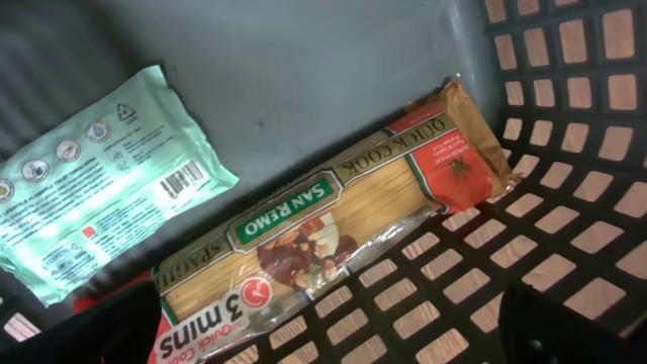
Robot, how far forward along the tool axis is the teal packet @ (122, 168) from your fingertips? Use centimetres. roughly 10.0 centimetres
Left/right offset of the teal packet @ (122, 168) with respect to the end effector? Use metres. left by 0.115 metres
